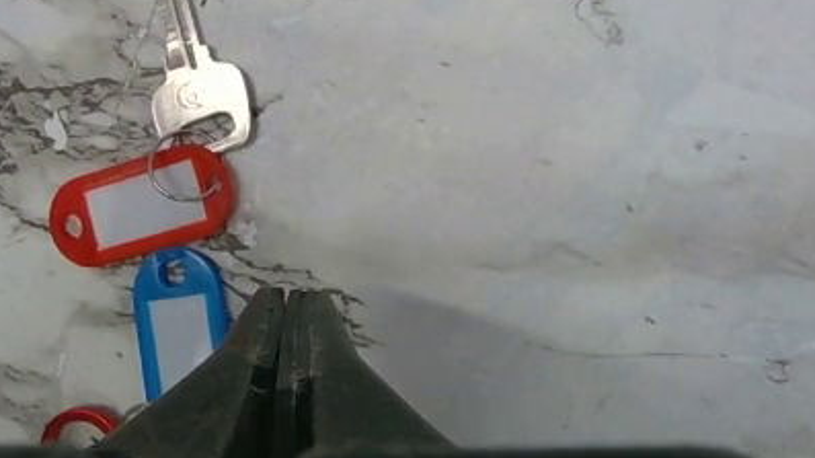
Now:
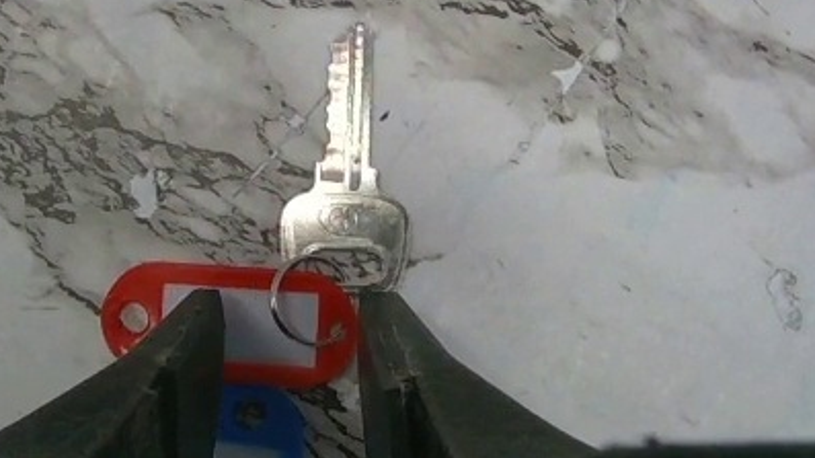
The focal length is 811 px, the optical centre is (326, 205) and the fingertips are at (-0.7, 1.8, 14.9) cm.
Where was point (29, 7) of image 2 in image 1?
out of view
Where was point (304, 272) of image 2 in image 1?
[175, 146]
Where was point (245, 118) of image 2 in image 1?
[106, 46]
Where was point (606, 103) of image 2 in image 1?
out of view
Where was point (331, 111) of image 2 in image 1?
[162, 15]
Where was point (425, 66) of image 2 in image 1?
out of view
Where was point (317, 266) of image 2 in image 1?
[185, 138]
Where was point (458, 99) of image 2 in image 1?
out of view
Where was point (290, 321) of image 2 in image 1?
[176, 188]
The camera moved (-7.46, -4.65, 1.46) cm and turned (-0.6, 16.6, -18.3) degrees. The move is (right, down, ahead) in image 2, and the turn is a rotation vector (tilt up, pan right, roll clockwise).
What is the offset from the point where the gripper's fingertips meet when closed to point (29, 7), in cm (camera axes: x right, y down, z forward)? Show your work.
Match in image 1: out of view, so can't triangulate
Estimated depth ≈ 15.8 cm
Right of the camera = (x - centre x) × depth / focal length = (29 - 326) × 15.8 / 811 = -5.8 cm
Down from the camera = (y - centre y) × depth / focal length = (7 - 205) × 15.8 / 811 = -3.9 cm
From the fingertips = (right, down, depth) - fingertips = (-5.8, -3.9, 15.8) - (-0.7, 1.8, 14.9) = (-5.1, -5.7, 0.9) cm
Would the fingertips close on that exact spot? no
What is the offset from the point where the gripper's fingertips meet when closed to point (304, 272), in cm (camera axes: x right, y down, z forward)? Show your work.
Match in image 1: (175, 146)
Lens distortion: small
Without the rotation = (175, 146) rotated by (0.6, -16.6, 18.3) degrees = (-54, 42)
Shift in x = -54 - 304 = -358 px
Pixels from centre = -54 - 326 = -380 px
Depth = (focal length × move right - pixels from centre × move ahead) / shift = (811 × (-7.46) - (-380) × 1.46) / (-358) = (-6050.06 - (-554.8)) / (-358) = -5495.26 / (-358) = 15.3 cm
Right of the camera = (x - centre x) × depth / focal length = (304 - 326) × 15.3 / 811 = -0.4 cm
Down from the camera = (y - centre y) × depth / focal length = (272 - 205) × 15.3 / 811 = 1.3 cm
From the fingertips = (right, down, depth) - fingertips = (-0.4, 1.3, 15.3) - (-0.7, 1.8, 14.9) = (0.3, -0.5, 0.4) cm
Would the fingertips close on that exact spot? maybe
